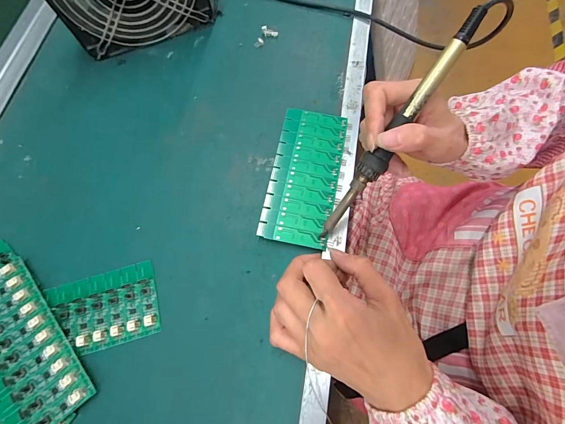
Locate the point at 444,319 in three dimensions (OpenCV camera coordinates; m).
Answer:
(0.181, 0.120, 0.347)

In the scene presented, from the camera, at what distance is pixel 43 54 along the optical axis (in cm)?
38.1

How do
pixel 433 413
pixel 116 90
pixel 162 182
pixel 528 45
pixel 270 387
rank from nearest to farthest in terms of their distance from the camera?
pixel 433 413 → pixel 270 387 → pixel 162 182 → pixel 116 90 → pixel 528 45

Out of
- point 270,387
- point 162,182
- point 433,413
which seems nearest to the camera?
point 433,413

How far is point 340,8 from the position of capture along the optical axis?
377 mm

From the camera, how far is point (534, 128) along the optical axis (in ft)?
0.95

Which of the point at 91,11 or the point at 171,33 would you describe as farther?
the point at 171,33

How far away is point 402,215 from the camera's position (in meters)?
0.43

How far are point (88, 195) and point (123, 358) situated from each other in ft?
0.52

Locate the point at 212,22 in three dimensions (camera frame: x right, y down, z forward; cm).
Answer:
(-8.4, -22.8, 38.0)

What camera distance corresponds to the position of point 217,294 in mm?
278

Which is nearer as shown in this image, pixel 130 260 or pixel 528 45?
pixel 130 260

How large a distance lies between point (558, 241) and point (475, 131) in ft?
0.36

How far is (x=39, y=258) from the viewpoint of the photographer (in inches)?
11.77

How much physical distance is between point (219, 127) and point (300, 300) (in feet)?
0.67

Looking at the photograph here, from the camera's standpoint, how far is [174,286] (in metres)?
0.28

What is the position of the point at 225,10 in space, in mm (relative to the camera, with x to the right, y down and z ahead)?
(-70, -249, 389)

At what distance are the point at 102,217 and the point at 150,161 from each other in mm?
71

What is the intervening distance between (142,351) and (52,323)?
0.257ft

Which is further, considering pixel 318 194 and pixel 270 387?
pixel 318 194

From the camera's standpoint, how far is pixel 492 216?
13.79 inches

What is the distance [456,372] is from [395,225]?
7.12 inches

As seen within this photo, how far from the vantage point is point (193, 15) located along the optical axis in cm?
36.4
